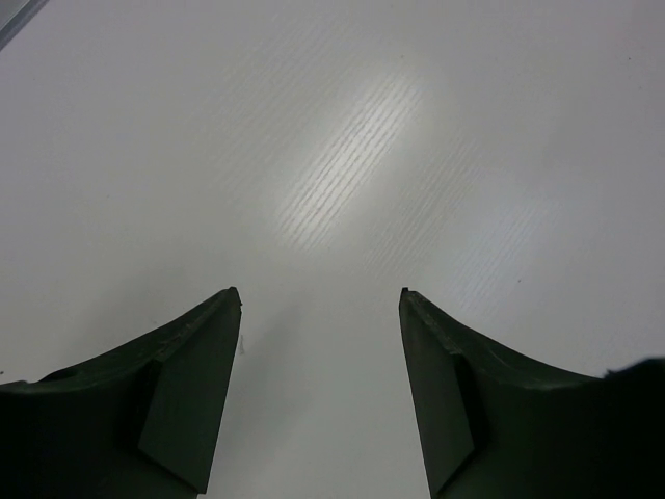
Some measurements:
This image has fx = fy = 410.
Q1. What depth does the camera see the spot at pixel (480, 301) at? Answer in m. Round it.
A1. Approximately 0.31 m.

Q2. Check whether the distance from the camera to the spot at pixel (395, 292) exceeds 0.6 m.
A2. No.

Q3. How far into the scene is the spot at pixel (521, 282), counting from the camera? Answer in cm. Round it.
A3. Approximately 32 cm.

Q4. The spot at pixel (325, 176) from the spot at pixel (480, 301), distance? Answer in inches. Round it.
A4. Approximately 6 in.

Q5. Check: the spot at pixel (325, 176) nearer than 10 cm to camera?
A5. No.

